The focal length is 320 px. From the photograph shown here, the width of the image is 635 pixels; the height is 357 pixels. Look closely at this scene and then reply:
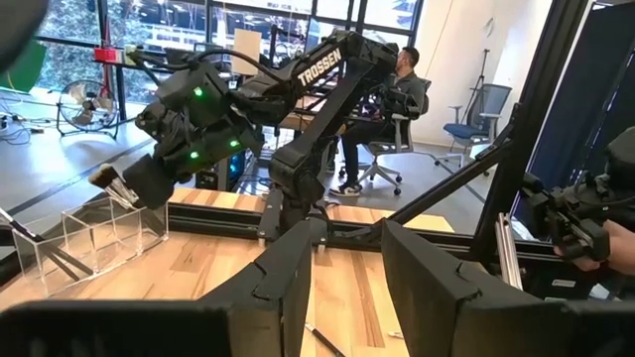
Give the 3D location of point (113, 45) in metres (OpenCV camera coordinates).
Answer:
(-2.449, -1.622, 3.781)

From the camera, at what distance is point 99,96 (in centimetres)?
361.4

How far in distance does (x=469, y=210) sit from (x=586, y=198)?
9.156ft

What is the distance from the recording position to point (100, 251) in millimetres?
444

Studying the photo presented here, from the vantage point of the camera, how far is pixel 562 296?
0.626 m

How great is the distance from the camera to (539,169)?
254.0 centimetres

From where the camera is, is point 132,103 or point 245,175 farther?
point 132,103

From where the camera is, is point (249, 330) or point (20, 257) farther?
point (20, 257)

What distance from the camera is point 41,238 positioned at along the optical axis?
0.397 meters

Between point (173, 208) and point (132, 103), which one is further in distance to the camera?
point (132, 103)

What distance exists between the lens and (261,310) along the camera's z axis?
0.047 meters

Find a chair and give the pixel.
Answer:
(423,104)

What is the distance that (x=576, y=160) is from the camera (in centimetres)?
222.9

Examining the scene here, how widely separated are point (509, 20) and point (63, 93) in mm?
4974

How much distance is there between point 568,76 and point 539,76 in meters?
2.474

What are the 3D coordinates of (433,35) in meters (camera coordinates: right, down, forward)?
(1.287, -1.661, 3.624)

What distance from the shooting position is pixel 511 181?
0.550 metres

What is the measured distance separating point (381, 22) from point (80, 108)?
354.0 cm
